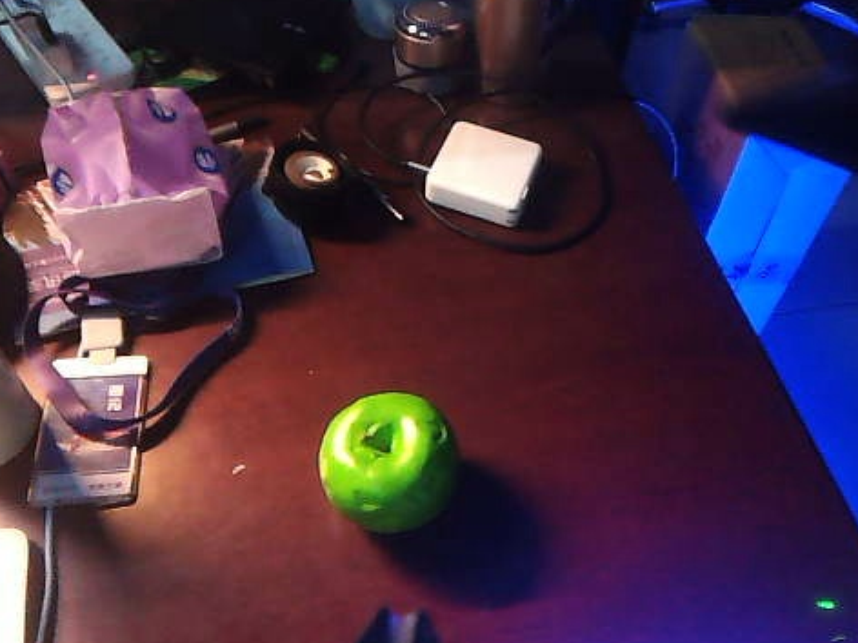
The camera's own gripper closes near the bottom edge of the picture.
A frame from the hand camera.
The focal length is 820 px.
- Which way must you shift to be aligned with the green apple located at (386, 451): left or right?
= left
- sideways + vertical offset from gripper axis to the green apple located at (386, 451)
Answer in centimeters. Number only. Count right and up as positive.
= [-4.8, -22.6]
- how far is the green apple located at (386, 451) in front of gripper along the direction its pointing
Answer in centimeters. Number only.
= 30.2
